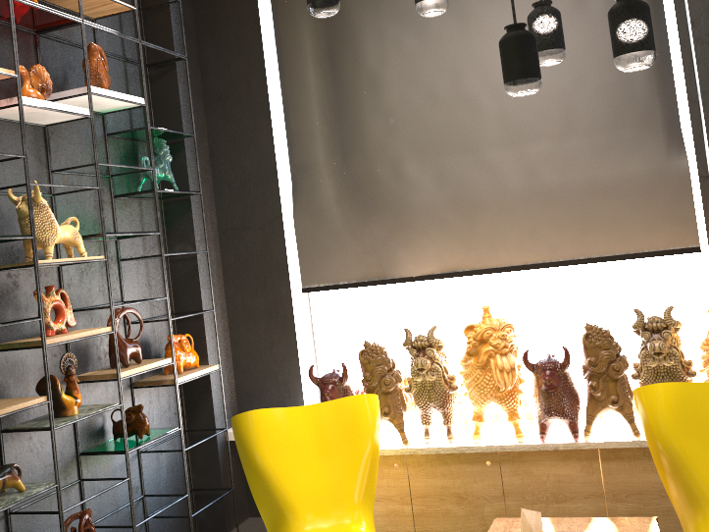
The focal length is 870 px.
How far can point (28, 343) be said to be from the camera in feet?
11.7

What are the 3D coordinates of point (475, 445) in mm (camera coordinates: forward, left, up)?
(4210, -570, -845)

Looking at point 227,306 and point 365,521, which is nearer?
point 365,521

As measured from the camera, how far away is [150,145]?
14.6 feet

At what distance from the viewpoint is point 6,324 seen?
3.33 meters

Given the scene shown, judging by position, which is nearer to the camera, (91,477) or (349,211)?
(91,477)

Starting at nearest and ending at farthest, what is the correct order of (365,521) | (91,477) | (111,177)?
(365,521)
(91,477)
(111,177)

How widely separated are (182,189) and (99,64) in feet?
3.41

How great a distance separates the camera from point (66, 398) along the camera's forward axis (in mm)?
3746

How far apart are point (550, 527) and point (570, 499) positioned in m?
0.52

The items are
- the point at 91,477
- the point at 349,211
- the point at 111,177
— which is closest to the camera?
the point at 91,477

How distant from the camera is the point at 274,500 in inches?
144

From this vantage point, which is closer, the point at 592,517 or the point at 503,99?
the point at 592,517

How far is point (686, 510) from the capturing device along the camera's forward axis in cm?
326

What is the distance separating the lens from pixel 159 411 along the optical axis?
480cm

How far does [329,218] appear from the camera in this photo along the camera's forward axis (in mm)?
5037

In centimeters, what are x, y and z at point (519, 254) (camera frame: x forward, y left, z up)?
(472, -89, 6)

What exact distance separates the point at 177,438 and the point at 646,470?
2.50 meters

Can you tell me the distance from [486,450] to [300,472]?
970 mm

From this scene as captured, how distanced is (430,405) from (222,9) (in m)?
2.69

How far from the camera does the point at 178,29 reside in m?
5.05

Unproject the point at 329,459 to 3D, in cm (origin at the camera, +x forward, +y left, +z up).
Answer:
(375, 11, -82)

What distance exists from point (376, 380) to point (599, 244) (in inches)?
54.6
